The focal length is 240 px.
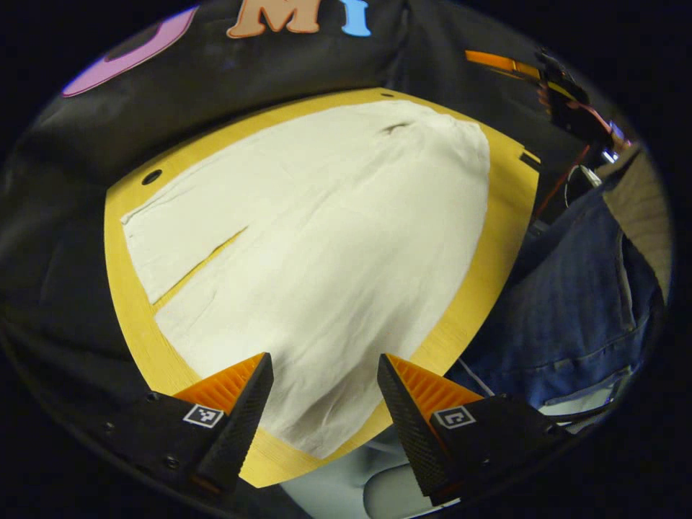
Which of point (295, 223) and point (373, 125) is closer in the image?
point (295, 223)

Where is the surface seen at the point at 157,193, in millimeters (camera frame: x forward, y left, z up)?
(291, 329, 136)

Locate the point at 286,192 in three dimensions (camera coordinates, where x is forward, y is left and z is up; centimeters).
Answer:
(30.2, 8.2, 10.8)

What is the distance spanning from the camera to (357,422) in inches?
6.02

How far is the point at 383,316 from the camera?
0.694 feet

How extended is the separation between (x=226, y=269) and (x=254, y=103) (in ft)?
1.942

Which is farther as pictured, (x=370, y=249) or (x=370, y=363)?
(x=370, y=249)

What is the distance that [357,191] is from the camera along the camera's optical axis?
30.6 cm

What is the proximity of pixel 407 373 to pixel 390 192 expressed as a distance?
0.870ft

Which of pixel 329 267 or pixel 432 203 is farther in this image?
pixel 432 203

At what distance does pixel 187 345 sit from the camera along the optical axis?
17.6cm

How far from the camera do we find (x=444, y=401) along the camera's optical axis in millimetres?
80

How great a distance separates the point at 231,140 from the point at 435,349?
541 mm

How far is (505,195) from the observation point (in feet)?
1.098

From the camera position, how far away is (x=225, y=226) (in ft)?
0.863

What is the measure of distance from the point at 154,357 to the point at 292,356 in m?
0.161

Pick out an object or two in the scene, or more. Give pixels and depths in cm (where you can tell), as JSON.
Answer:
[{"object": "waist", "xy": [462, 140]}, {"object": "yellow wooden table", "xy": [493, 237], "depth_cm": 27.6}]

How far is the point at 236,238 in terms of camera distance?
0.836 ft
